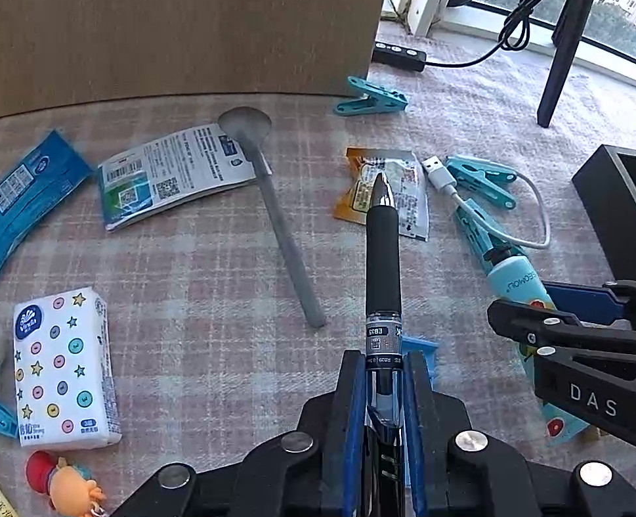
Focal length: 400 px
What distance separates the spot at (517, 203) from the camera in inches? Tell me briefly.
The camera is 10.3 inches from the spot at (517, 203).
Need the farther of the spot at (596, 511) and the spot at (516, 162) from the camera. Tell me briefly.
It would be the spot at (516, 162).
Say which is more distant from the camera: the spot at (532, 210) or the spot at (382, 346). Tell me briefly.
The spot at (532, 210) is farther.
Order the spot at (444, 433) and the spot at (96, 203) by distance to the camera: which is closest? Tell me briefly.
The spot at (444, 433), I think.
